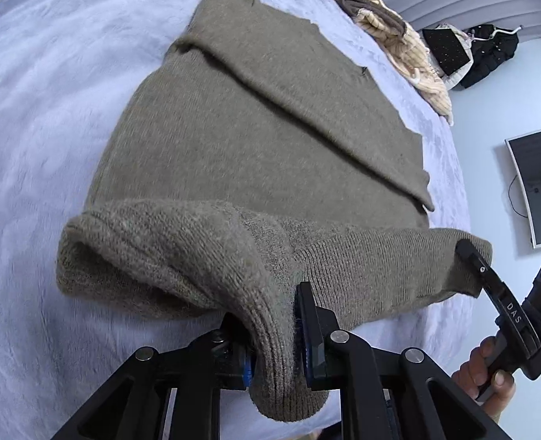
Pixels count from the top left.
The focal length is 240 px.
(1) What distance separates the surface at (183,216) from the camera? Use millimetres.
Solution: roughly 92 mm
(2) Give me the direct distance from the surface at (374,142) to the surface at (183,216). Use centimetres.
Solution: roughly 28 cm
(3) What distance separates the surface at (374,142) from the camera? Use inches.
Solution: roughly 11 in
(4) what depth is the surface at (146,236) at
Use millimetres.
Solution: roughly 87 mm
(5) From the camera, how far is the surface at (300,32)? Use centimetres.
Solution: roughly 27 cm
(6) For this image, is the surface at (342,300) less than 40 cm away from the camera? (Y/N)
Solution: Y
